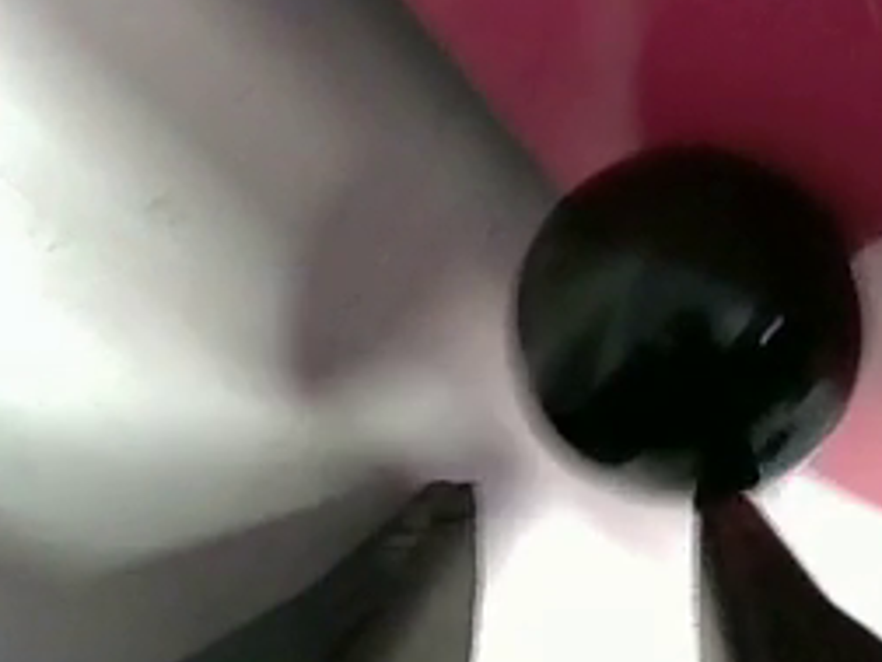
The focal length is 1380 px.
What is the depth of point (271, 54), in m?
0.120
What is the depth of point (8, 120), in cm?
10.3
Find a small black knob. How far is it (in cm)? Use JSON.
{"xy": [691, 323], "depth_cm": 11.1}
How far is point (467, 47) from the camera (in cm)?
11.8
